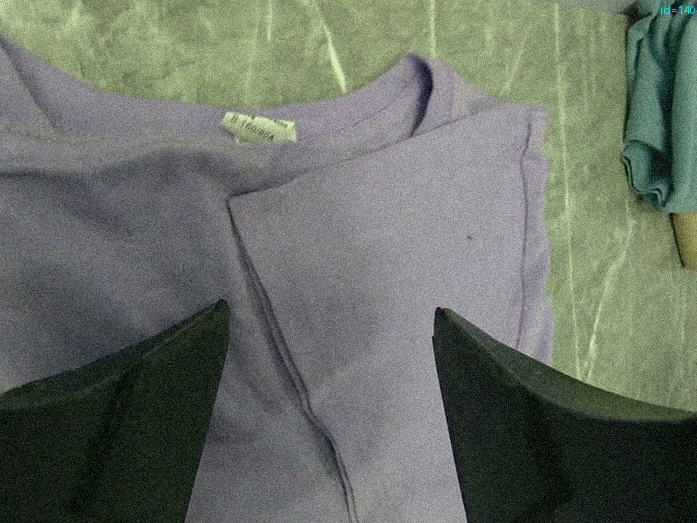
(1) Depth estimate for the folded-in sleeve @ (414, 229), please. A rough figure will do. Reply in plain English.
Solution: Maybe 22 centimetres.
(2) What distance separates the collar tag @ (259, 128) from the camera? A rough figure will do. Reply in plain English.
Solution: About 17 centimetres.
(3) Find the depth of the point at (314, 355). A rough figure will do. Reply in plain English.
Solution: About 18 centimetres from the camera.
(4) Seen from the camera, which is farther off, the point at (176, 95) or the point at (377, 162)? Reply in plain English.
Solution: Looks like the point at (377, 162).
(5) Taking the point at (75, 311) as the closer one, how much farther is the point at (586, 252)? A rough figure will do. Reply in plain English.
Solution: Close to 22 centimetres.
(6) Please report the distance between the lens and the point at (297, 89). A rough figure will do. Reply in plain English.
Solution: 19 centimetres from the camera.
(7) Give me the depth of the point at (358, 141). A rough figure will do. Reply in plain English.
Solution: Its depth is about 20 centimetres.
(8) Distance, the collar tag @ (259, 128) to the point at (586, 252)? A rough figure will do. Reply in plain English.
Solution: Around 29 centimetres, point to point.
